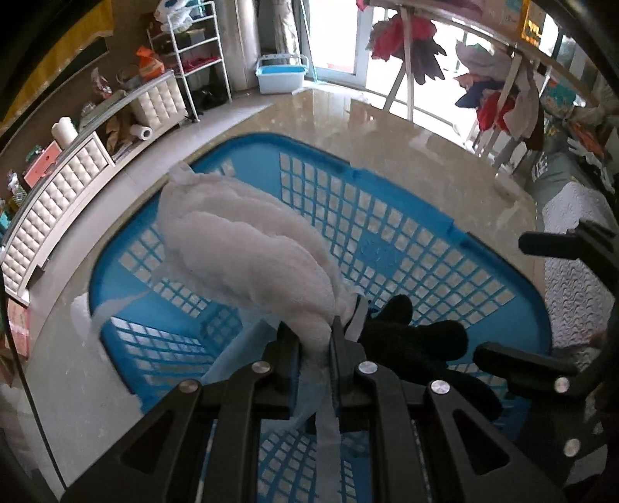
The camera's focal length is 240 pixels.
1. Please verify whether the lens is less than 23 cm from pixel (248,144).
yes
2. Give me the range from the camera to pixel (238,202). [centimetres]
Its depth is about 11.9 cm.
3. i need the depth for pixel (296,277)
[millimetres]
The camera is 99 mm from pixel (296,277).
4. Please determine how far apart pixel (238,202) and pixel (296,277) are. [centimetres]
Close to 5.3 cm.
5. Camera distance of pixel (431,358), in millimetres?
It's about 115 mm away.
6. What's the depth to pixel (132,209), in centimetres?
I'd estimate 30.8 cm.
